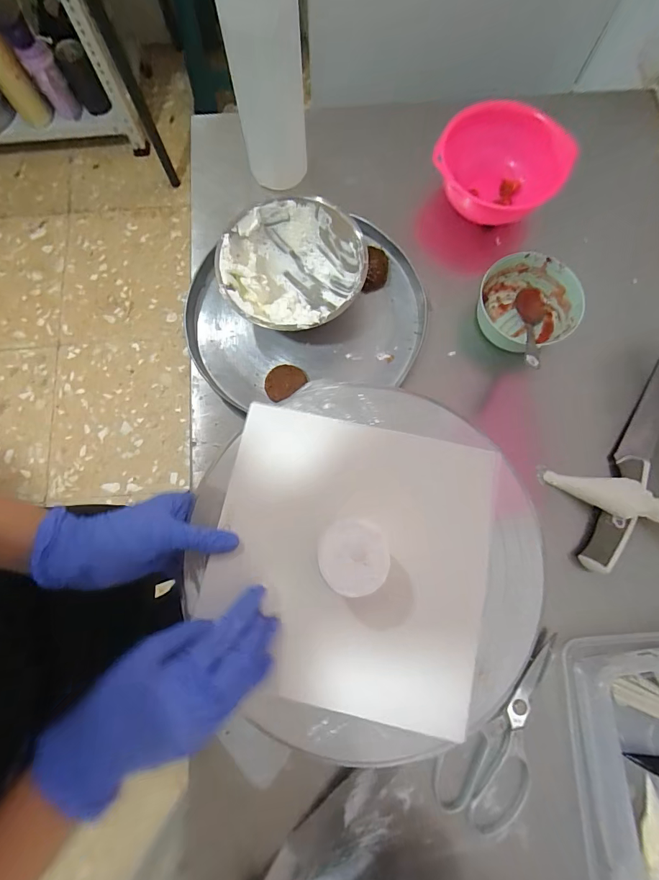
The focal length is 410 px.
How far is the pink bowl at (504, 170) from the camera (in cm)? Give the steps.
Edges: (432, 159), (577, 159)
Real size across the view ≈ 18.4 cm
Size in pixels = 577 − 432 = 145 px
Depth = focal length × real size / size in pixels = 410 × 18.4 / 145 = 52.0 cm
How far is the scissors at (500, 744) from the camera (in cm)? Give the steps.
Edges: (554, 634), (440, 807)
Real size across the view ≈ 20.8 cm
Size in pixels = √((554 − 440)² + (807 − 634)²) = 207 px
Depth = focal length × real size / size in pixels = 410 × 20.8 / 207 = 41.2 cm
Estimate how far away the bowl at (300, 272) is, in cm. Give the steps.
Edges: (215, 264), (368, 264)
Real size across the view ≈ 18.5 cm
Size in pixels = 368 − 215 = 153 px
Depth = focal length × real size / size in pixels = 410 × 18.5 / 153 = 49.6 cm
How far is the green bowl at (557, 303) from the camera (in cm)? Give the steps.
Edges: (476, 304), (585, 304)
Real size across the view ≈ 13.4 cm
Size in pixels = 585 − 476 = 109 px
Depth = focal length × real size / size in pixels = 410 × 13.4 / 109 = 50.4 cm
